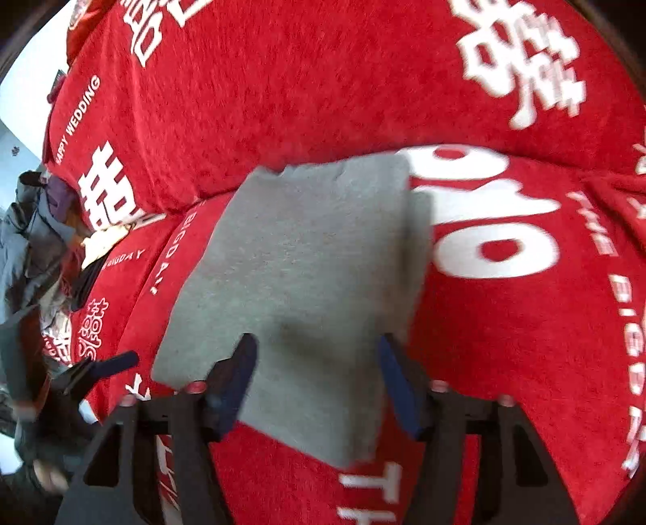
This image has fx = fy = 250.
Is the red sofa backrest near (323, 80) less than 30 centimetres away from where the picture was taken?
Yes.
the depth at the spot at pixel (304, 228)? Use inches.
7.8 inches.
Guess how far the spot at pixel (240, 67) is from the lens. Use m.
0.197 metres.
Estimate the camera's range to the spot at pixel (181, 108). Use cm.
24.9 centimetres.
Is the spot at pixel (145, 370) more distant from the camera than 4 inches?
Yes.
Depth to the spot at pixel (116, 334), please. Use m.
0.360 metres.
